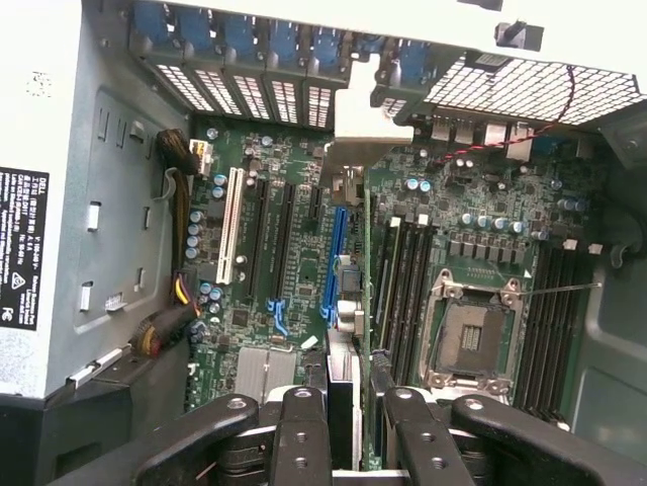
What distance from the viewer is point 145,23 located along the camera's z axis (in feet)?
0.595

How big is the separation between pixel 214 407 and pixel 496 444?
70mm

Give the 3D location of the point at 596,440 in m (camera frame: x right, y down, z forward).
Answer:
(0.204, 0.143, 0.292)

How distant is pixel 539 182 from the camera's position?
1.023 feet

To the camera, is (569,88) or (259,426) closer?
(259,426)

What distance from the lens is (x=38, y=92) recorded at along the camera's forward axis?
15.6cm

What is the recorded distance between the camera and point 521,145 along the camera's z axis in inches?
10.99

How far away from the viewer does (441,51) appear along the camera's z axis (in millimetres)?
190

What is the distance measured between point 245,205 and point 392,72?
15.2 cm

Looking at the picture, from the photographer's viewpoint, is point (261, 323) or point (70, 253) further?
point (261, 323)

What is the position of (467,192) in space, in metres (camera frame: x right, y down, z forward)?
(0.113, -0.043, 0.310)

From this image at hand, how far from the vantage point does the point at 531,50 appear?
0.520 feet

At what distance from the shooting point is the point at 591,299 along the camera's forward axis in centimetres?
31.8

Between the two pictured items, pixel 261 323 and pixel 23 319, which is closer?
pixel 23 319

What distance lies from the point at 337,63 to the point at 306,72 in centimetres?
1.5

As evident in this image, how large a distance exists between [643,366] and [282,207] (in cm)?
27.1

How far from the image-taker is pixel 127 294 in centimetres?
23.4
